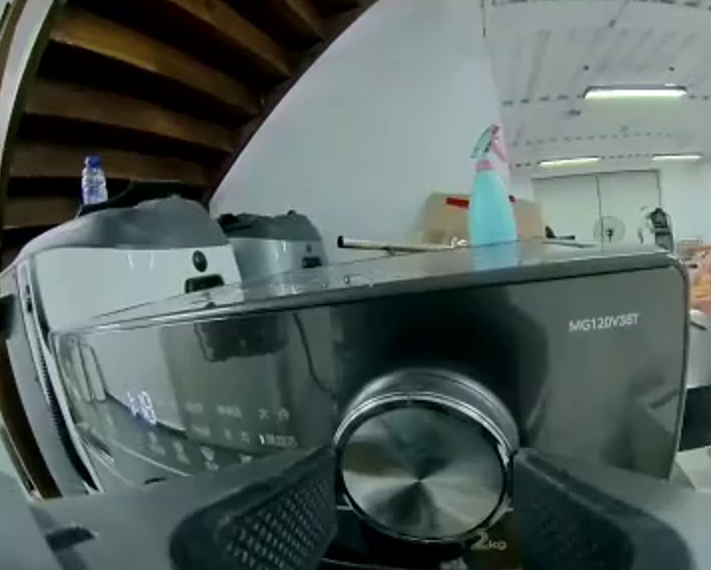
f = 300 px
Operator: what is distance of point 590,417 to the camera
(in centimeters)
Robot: 8.3 cm
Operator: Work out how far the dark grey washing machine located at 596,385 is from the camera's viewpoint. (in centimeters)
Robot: 8.0 cm
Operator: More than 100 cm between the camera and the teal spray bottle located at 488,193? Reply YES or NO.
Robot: NO
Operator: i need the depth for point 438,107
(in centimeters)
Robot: 147.7 cm
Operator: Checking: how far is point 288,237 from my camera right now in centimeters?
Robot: 130.1 cm
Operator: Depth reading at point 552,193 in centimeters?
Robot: 509.8 cm
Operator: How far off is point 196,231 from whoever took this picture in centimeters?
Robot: 76.9 cm
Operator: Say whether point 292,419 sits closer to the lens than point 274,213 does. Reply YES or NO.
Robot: YES
